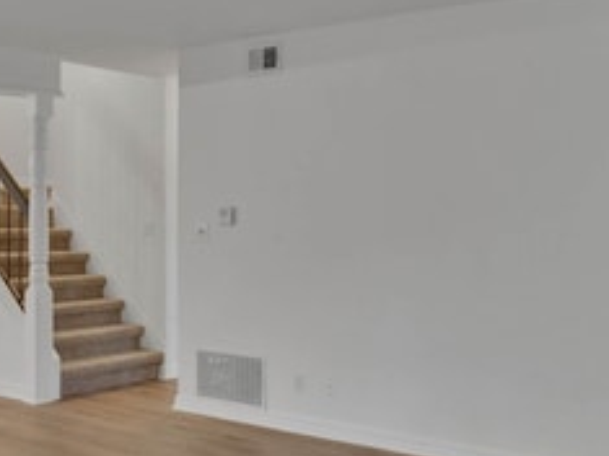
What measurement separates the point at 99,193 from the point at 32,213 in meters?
1.41

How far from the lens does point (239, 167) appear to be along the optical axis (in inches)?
222

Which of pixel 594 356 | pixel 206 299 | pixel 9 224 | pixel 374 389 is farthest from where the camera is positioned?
pixel 9 224

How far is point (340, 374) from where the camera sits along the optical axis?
5140 mm

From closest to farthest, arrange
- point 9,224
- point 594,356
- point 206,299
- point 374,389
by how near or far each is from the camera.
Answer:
point 594,356, point 374,389, point 206,299, point 9,224

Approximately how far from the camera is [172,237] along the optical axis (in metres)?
7.19

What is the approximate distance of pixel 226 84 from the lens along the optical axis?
18.7ft

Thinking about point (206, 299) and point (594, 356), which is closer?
point (594, 356)

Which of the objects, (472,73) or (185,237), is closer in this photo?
(472,73)

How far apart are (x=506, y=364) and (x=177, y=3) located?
8.67 ft

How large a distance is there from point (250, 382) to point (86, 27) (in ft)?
8.04

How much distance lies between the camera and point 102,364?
6903 millimetres

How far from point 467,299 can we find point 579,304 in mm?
645

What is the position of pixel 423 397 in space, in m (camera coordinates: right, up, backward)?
(0.69, -0.96, -4.75)

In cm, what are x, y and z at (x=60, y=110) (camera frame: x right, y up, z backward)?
(-228, 113, -837)

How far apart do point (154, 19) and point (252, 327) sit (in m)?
2.03

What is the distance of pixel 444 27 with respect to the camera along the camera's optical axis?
15.1ft

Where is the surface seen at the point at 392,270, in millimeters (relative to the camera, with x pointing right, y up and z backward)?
(525, -246, -4868)

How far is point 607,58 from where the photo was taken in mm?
4006

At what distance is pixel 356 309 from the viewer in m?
5.05

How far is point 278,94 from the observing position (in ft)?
17.7

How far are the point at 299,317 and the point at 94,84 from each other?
3716 mm
